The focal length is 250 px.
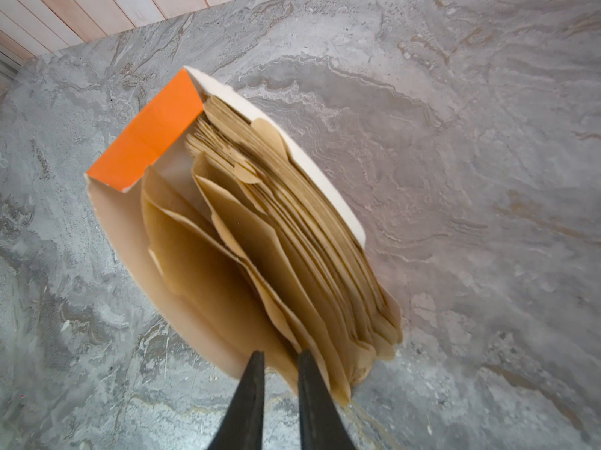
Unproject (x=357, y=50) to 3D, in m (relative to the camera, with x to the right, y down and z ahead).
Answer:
(0.046, -0.134, 0.208)

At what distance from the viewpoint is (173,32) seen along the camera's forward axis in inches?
12.26

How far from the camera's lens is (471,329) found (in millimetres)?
138

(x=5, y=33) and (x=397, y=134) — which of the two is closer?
(x=397, y=134)

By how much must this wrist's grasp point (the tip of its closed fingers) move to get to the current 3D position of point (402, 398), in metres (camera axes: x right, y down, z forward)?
(0.062, 0.036, 0.044)

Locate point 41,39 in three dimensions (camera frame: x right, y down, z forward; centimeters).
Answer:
(-47.6, -32.2, 41.9)

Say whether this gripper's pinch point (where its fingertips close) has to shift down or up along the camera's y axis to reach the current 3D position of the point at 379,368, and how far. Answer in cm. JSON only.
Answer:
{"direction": "down", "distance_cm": 2.6}

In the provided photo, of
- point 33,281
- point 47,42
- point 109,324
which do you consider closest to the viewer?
point 109,324

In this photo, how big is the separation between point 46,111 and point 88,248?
0.306 metres

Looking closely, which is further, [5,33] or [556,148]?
[5,33]

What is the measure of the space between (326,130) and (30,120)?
0.533m

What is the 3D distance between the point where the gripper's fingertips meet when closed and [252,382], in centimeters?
2.0

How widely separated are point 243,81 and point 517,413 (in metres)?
0.289

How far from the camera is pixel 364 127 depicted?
18.8 centimetres

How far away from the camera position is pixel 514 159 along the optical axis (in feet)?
0.503

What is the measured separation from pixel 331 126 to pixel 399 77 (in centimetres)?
5.8

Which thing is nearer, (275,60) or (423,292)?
(423,292)

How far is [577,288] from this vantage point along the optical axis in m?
0.131

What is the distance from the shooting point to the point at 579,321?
0.417ft

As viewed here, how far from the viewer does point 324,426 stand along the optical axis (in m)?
0.063

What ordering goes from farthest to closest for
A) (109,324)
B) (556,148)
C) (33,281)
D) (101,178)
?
1. (33,281)
2. (109,324)
3. (556,148)
4. (101,178)

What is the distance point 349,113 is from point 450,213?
0.098 metres

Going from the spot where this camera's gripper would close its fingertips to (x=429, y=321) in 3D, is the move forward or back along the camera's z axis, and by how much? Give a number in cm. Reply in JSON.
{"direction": "forward", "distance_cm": 5.0}

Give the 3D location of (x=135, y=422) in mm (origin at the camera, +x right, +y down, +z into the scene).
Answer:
(-124, 140, 182)

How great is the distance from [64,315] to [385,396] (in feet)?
0.985

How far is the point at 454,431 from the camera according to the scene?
0.424 feet

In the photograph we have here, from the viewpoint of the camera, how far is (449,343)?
0.456ft
